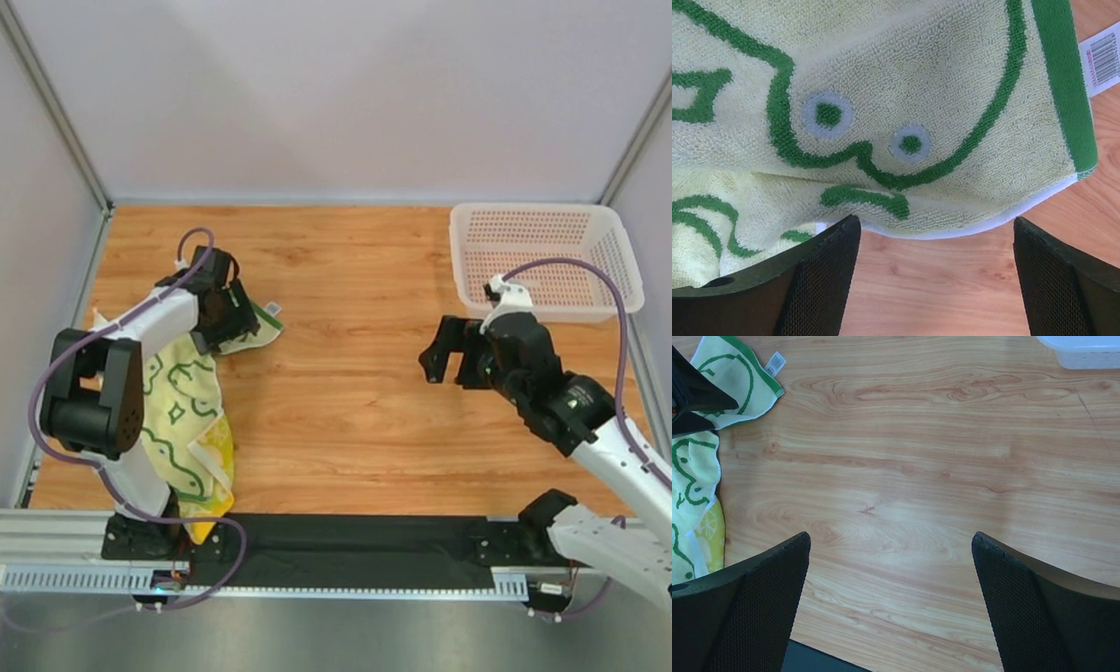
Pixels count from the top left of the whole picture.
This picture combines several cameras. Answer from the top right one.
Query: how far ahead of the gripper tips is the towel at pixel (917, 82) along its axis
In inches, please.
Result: Approximately 1.7 inches.
